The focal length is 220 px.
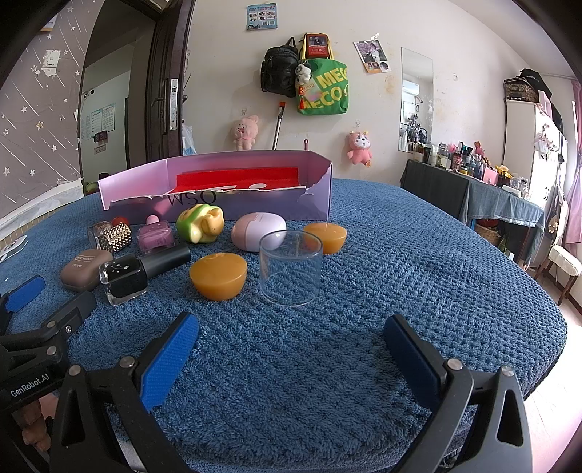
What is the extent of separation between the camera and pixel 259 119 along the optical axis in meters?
1.25

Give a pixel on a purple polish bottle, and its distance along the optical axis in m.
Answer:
[156, 237], 0.177 m

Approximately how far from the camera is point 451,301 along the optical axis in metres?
0.13

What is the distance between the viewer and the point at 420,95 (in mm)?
1167

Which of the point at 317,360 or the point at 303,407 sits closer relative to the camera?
the point at 303,407

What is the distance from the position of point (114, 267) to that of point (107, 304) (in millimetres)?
27

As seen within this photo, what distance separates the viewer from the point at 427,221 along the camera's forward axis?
278mm

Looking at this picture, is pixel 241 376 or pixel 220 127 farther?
pixel 220 127

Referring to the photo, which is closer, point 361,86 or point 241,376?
point 241,376

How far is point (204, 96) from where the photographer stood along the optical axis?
115.7cm

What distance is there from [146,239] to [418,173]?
1551mm

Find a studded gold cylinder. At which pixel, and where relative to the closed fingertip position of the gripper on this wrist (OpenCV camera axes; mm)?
(118, 237), offset (-175, -52, 46)

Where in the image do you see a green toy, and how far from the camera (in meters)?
(200,226), 0.185 meters

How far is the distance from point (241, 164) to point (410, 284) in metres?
0.38

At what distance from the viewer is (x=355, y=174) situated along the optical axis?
144.8 centimetres

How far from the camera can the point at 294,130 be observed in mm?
1295

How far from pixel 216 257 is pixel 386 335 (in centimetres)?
11.5

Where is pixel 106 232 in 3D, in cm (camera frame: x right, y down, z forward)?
(-18.6, -2.0, 16.7)

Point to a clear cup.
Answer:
[291,271]

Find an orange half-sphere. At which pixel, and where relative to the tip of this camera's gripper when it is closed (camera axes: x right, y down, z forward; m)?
(218, 274), offset (-0.045, -0.023, 0.000)

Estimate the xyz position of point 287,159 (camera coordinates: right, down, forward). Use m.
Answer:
(-0.007, -0.184, 0.415)

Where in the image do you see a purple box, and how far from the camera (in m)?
(320, 189), 0.234 m

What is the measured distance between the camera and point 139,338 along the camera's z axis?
96 millimetres
